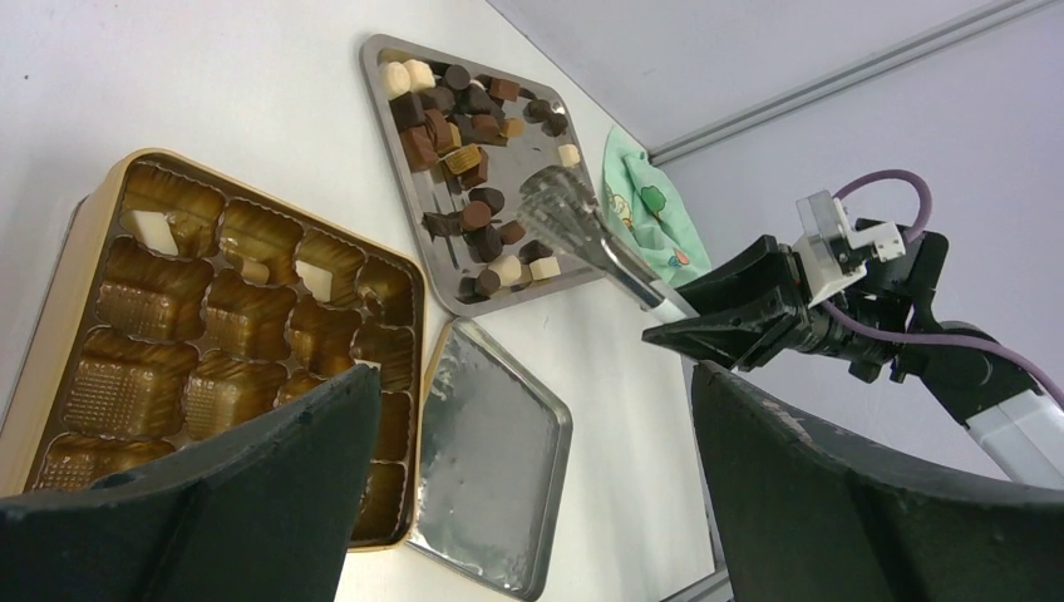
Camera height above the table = 31.6 centimetres
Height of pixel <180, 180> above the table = 4.9 centimetres
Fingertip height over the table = 22.8 centimetres
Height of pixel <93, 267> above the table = 4.8 centimetres
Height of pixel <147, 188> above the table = 4.1 centimetres
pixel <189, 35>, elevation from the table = 0.0 centimetres
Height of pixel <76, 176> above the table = 0.0 centimetres
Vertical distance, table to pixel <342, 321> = 4.0 centimetres
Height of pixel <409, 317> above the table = 4.9 centimetres
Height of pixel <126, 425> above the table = 1.6 centimetres
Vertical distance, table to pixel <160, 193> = 4.0 centimetres
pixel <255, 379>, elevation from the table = 2.5 centimetres
